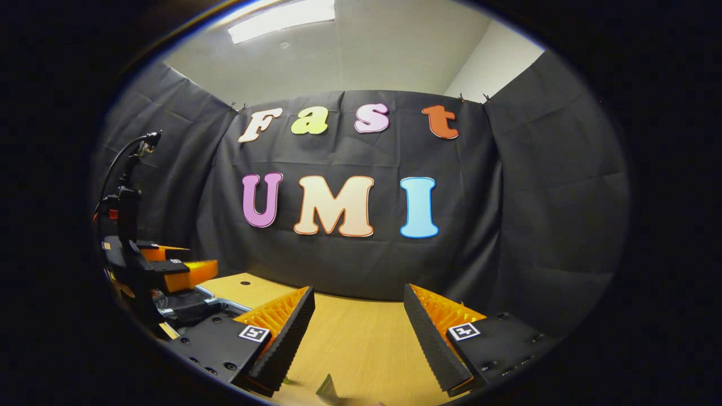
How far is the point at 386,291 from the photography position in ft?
2.315

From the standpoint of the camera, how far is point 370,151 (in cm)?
82.4

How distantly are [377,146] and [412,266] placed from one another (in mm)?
652

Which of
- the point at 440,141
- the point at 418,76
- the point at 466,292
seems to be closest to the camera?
the point at 466,292

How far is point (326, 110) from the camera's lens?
0.897m

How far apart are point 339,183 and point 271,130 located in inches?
23.71

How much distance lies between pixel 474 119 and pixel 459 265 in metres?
0.969

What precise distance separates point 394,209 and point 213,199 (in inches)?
42.00

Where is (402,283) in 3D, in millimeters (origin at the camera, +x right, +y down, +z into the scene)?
(177, 378, 705)

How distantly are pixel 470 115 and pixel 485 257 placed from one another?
954mm

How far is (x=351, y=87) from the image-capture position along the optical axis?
1982mm

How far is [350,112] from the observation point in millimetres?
890

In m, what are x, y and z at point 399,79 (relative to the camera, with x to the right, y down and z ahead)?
(0.500, -1.960, 1.783)

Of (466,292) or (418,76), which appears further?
(418,76)

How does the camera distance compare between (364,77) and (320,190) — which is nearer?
(320,190)

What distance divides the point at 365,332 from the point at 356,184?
67.0 centimetres

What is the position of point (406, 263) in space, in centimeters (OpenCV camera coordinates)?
(19.3, 27.1, 71.6)

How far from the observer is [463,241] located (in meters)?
0.714

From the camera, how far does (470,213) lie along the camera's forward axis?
72.2 cm

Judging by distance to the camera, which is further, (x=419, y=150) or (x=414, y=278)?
(x=419, y=150)

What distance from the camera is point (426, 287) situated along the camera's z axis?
69.6cm

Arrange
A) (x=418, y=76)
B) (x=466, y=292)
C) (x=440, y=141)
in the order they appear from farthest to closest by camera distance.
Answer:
(x=418, y=76) > (x=440, y=141) > (x=466, y=292)

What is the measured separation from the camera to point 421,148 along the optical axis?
2.662 feet
